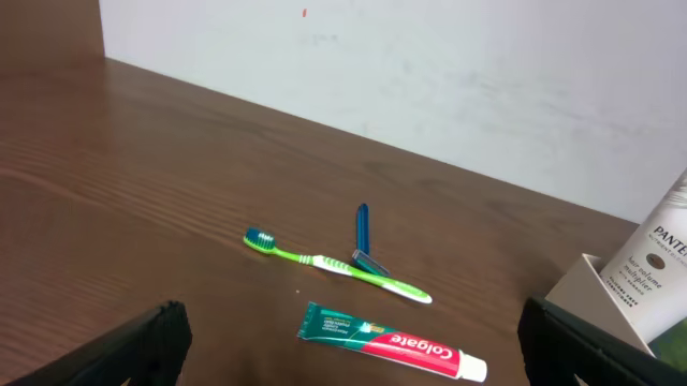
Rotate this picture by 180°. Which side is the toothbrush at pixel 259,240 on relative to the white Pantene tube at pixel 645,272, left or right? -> Right.
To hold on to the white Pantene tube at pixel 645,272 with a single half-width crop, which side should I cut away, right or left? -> Left.
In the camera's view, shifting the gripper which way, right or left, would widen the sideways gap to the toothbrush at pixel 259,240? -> Right.
